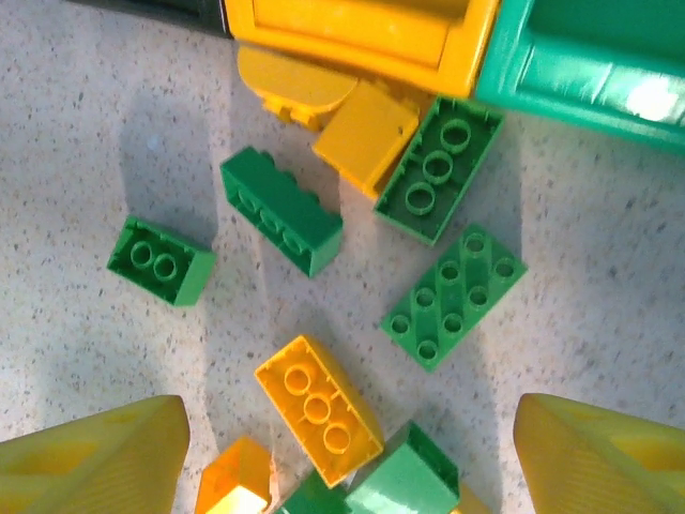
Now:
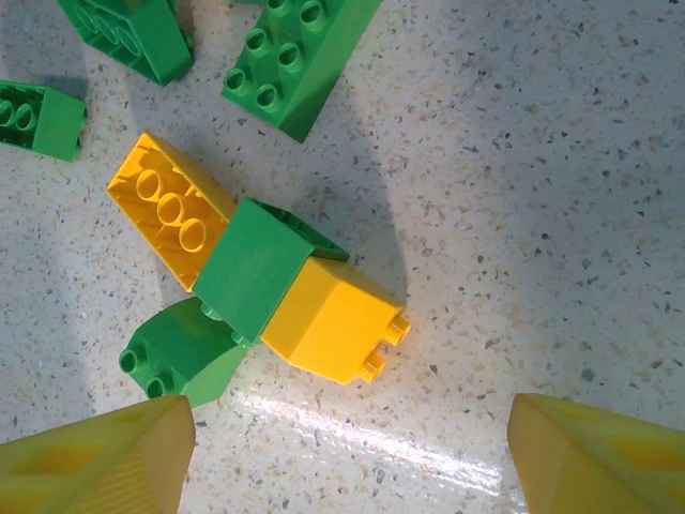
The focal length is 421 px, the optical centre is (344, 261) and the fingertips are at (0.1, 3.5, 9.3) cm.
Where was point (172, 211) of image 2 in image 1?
[319, 411]
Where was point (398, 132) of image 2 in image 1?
[516, 384]
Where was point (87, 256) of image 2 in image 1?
[198, 391]
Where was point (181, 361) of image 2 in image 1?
out of view
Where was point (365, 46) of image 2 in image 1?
[500, 304]
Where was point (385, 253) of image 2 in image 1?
[488, 475]
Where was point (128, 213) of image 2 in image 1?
[272, 396]
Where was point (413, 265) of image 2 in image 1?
[509, 490]
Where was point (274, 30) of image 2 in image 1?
[438, 291]
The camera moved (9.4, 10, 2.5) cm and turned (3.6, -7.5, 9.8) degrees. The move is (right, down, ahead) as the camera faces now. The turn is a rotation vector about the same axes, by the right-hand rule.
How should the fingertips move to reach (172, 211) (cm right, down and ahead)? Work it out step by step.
Same point in image 1: (319, 411)
Lens distortion: small
Without the rotation = (319, 411) rotated by (-3.6, 7.5, -9.8) degrees = (403, 440)
Shift in x = 403 - 172 = 231 px
Pixels from centre = 403 - 344 = 59 px
Depth = (focal length · move right - pixels from centre · move ahead) / shift = (421 · 9.4 - 59 · 2.5) / 231 = (3957.4 - 147.5) / 231 = 3809.9 / 231 = 16.5 cm
Right of the camera = (x - centre x) · depth / focal length = (172 - 344) · 16.5 / 421 = -6.7 cm
Down from the camera = (y - centre y) · depth / focal length = (211 - 261) · 16.5 / 421 = -2.0 cm
From the fingertips = (right, down, depth) - fingertips = (-6.7, -2.0, 16.5) - (0.1, 3.5, 9.3) = (-6.8, -5.5, 7.2) cm
Between the fingers? no
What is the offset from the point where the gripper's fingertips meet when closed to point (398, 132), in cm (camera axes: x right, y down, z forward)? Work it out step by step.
Same point in image 1: (516, 384)
Lens distortion: small
Without the rotation = (516, 384) rotated by (-3.6, 7.5, -9.8) degrees = (611, 384)
Shift in y = 384 - 132 = 252 px
Pixels from centre = 384 - 261 = 123 px
Depth = (focal length · move down - pixels from centre · move ahead) / shift = (421 · 10 - 123 · 2.5) / 252 = (4210 - 307.5) / 252 = 3902.5 / 252 = 15.5 cm
Right of the camera = (x - centre x) · depth / focal length = (398 - 344) · 15.5 / 421 = 2.0 cm
Down from the camera = (y - centre y) · depth / focal length = (132 - 261) · 15.5 / 421 = -4.7 cm
From the fingertips = (right, down, depth) - fingertips = (2.0, -4.7, 15.5) - (0.1, 3.5, 9.3) = (1.9, -8.2, 6.2) cm
Between the fingers? no
